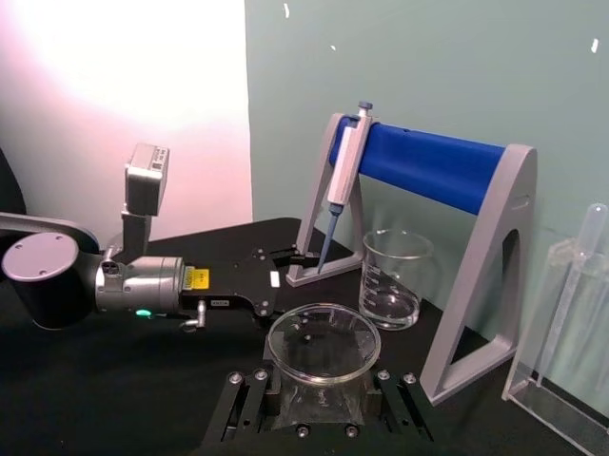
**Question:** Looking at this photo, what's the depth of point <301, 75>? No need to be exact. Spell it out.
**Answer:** thirty-one inches

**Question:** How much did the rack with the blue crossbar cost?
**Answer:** I can't tell its price from the picture.

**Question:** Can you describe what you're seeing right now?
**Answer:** I see a robot arm on a black table next to a pipette hanging on a blue and grey stand, with a glass beaker behind it, a clear container held in my gripper and a clear rack holding a plastic tube on the right.

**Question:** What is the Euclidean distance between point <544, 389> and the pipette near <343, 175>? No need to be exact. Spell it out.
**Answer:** thirteen inches

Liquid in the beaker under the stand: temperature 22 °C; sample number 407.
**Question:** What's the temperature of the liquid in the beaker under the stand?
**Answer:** The liquid in that beaker is at 22 °C.

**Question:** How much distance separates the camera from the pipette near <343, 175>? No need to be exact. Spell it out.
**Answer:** twenty inches

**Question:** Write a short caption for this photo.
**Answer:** Robot arm at a lab bench

